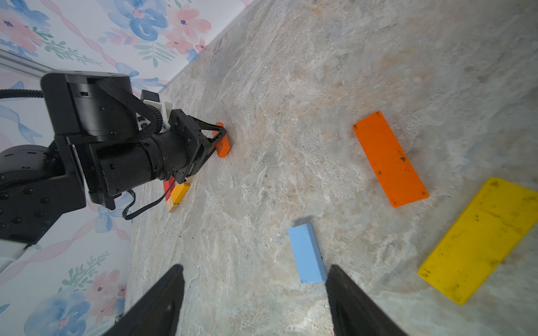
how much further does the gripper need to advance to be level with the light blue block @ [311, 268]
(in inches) 3.4 in along the approach axis.
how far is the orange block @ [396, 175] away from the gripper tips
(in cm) The gap is 16.5 cm.
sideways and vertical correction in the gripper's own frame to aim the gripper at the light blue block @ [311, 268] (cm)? You'd move 6.2 cm right and 10.9 cm down.
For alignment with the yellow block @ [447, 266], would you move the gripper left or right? Right, judging by the image.
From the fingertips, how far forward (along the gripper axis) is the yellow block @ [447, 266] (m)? 0.041 m or so.
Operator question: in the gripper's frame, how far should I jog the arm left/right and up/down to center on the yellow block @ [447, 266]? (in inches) Move 6.0 in right and 1.8 in down.
